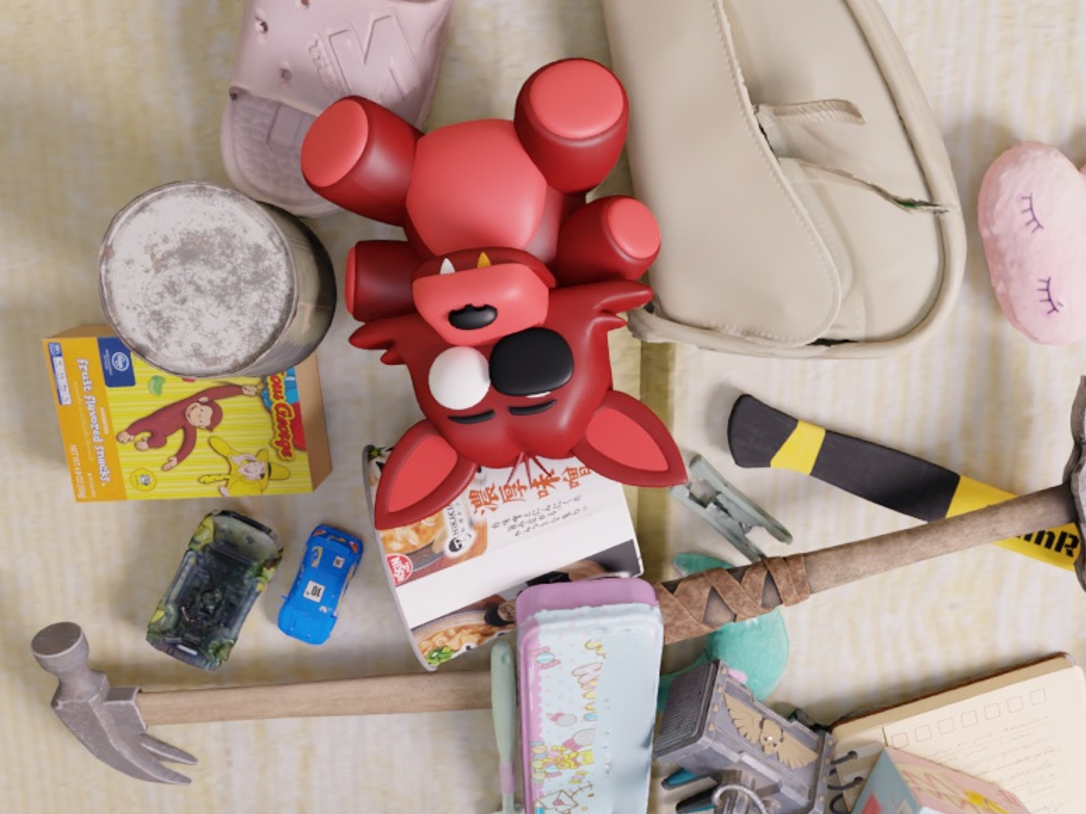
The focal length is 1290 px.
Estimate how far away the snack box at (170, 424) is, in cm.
69.3
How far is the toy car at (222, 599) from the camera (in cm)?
72.7
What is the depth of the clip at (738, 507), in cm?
73.1
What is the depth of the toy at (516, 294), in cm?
60.8
